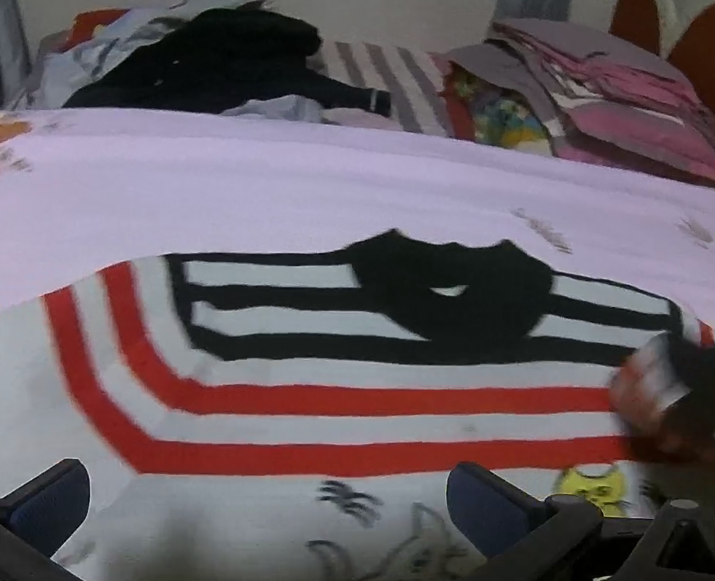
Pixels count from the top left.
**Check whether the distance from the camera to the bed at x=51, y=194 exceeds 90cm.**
no

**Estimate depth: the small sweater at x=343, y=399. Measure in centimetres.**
28.7

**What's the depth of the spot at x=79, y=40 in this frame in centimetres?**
119.7

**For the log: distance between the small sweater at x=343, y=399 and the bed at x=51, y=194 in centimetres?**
29.1

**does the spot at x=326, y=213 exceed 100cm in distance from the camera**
no

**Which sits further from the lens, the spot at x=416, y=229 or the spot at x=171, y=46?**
spot at x=171, y=46

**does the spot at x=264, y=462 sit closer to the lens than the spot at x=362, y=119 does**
yes

